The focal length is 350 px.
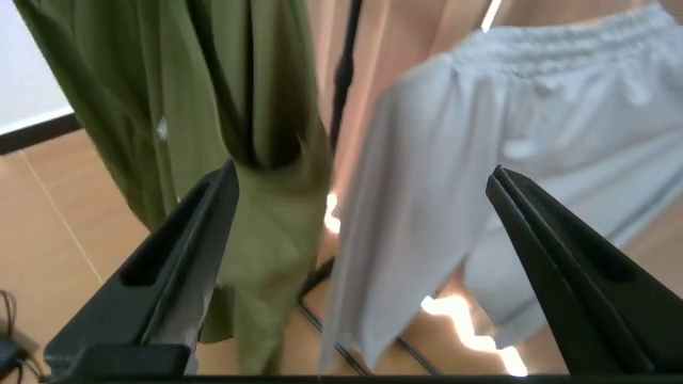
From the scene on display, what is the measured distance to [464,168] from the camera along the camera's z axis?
0.396 metres

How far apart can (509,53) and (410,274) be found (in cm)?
36.0

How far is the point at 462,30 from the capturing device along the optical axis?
2.243 feet

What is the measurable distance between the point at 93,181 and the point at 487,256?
4.831 ft

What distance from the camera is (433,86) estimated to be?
32.8cm

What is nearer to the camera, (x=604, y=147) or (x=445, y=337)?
(x=604, y=147)

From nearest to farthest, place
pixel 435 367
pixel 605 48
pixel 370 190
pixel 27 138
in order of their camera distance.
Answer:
pixel 605 48, pixel 370 190, pixel 435 367, pixel 27 138

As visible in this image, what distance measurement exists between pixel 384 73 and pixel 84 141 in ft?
4.471

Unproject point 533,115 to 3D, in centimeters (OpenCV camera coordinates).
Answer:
(19.7, -8.1, 35.3)

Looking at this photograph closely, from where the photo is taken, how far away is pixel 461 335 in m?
1.096

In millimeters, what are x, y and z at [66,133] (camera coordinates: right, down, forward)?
(-1203, -269, 1498)

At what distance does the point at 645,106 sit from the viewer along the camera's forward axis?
344 millimetres

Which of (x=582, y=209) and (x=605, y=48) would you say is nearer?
(x=605, y=48)

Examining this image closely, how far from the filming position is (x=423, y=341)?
3.516ft

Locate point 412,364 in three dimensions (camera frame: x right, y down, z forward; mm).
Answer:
(213, 505, 1031)

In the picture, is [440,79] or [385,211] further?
[385,211]

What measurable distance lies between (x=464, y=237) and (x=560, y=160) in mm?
166

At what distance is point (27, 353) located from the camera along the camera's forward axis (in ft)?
3.241

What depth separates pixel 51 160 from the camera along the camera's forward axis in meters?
1.406

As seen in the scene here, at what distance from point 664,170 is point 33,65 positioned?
6.174ft

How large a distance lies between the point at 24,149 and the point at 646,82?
195.4 centimetres

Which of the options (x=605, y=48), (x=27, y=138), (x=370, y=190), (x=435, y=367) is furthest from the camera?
(x=27, y=138)

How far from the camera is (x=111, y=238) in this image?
48.66 inches
